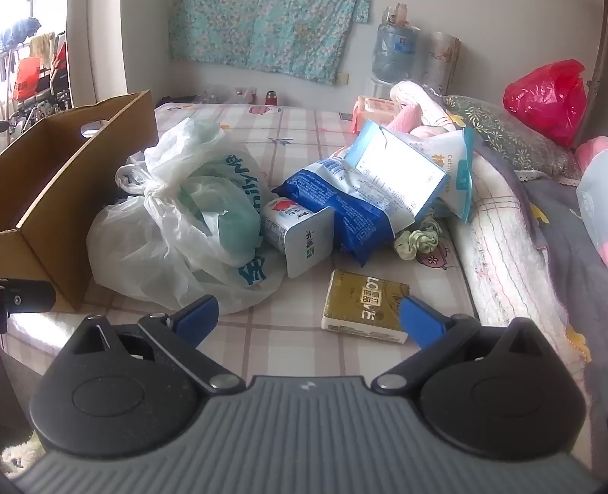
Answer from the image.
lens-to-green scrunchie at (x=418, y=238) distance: 29.4 cm.
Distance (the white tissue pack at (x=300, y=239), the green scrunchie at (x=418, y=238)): 12.9 cm.
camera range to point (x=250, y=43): 158.2 cm.
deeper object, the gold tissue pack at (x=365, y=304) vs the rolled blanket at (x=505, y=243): The rolled blanket.
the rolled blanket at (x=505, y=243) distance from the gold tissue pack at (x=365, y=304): 19.2 cm.
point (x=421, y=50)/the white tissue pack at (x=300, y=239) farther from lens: Point (x=421, y=50).
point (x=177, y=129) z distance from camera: 27.6 cm.
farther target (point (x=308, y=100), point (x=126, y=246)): Point (x=308, y=100).
